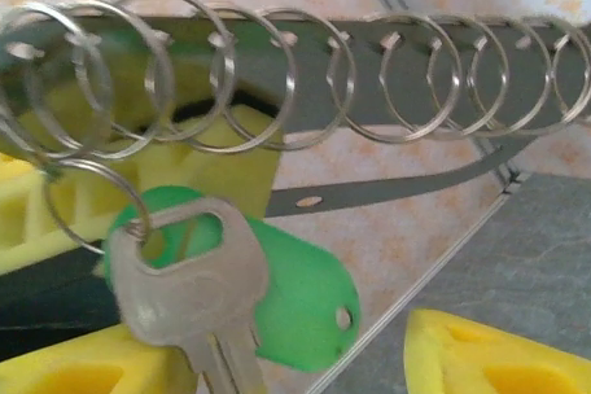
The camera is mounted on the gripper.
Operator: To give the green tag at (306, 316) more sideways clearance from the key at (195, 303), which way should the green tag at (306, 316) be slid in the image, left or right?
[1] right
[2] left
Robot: 1
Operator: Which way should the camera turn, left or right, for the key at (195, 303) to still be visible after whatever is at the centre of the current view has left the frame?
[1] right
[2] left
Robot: 2
